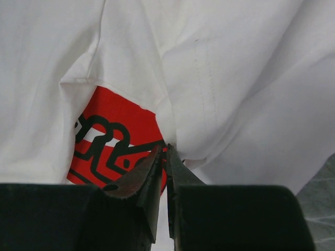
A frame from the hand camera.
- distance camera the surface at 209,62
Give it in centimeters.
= 12.3
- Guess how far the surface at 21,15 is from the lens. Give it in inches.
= 6.7
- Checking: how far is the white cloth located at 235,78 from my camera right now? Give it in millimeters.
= 122
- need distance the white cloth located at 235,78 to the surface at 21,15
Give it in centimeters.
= 18.0
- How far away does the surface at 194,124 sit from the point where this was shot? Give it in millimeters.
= 136
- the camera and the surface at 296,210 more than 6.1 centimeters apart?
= no
